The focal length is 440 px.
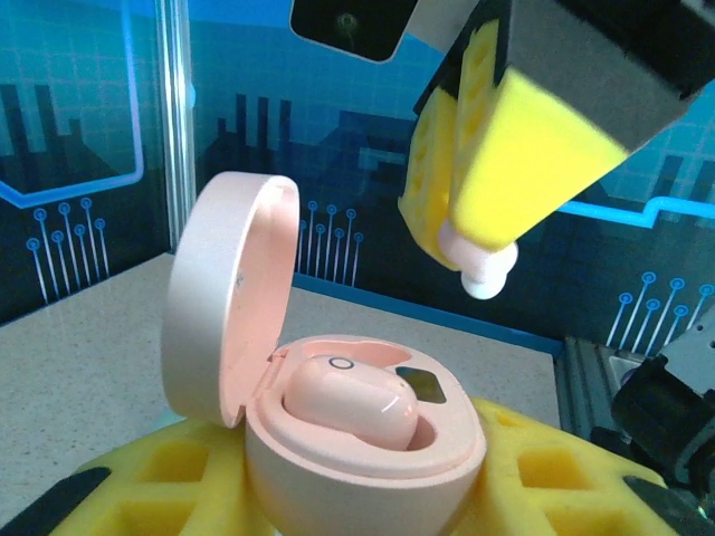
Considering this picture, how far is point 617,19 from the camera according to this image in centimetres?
11.4

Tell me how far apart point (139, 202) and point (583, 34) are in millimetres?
799

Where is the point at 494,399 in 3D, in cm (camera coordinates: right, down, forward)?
(17.0, 16.3, 53.6)

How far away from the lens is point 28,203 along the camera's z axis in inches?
23.25

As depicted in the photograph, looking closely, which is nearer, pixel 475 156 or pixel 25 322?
pixel 475 156

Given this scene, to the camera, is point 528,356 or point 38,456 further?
point 528,356

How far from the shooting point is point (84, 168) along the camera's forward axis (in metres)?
0.657

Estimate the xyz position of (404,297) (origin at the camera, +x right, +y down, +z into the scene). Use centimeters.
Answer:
(8.4, 5.4, 77.1)

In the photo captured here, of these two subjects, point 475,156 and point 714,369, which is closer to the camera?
point 475,156

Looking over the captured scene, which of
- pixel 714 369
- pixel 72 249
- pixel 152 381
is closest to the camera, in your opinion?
pixel 714 369

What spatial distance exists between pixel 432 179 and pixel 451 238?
0.96 inches

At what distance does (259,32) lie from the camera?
0.694 metres

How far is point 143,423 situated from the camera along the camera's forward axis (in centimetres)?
44.3

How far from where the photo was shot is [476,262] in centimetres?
10.8

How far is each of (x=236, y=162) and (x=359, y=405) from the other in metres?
0.793

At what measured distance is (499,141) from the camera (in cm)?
9.8

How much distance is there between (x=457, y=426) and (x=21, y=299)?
2.415 feet

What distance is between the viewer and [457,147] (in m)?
0.113

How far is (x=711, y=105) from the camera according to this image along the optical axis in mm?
534

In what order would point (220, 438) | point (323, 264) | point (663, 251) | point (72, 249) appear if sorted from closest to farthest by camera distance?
point (220, 438) < point (663, 251) < point (72, 249) < point (323, 264)

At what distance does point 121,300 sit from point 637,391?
666 mm

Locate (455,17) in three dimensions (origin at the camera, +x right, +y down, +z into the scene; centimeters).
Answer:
(3.5, -9.0, 15.5)

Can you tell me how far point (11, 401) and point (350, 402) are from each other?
545mm
